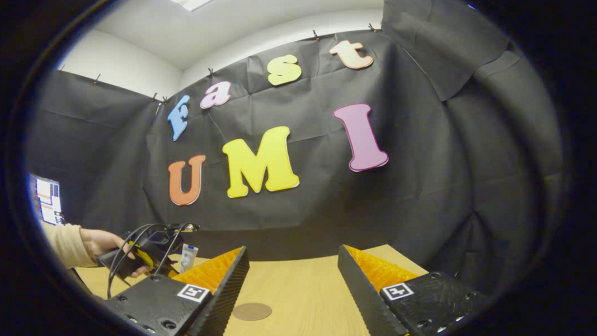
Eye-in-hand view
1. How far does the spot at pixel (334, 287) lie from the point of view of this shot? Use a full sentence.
Seen from the camera, the spot at pixel (334, 287) lies at a depth of 376 millimetres.
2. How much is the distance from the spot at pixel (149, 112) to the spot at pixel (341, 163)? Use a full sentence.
As the crow flies, the spot at pixel (149, 112) to the spot at pixel (341, 163) is 1606 millimetres.
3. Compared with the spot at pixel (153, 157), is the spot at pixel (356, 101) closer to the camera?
Yes.
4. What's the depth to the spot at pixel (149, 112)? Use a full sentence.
The camera is separated from the spot at pixel (149, 112) by 1079 millimetres.
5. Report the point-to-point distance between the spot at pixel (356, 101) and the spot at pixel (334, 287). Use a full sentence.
From the spot at pixel (356, 101) to the spot at pixel (334, 287) it is 771 millimetres.
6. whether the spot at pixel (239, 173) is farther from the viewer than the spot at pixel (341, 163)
Yes.
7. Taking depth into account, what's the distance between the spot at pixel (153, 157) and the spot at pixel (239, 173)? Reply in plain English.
Straight-line distance, the spot at pixel (153, 157) to the spot at pixel (239, 173): 780 millimetres.
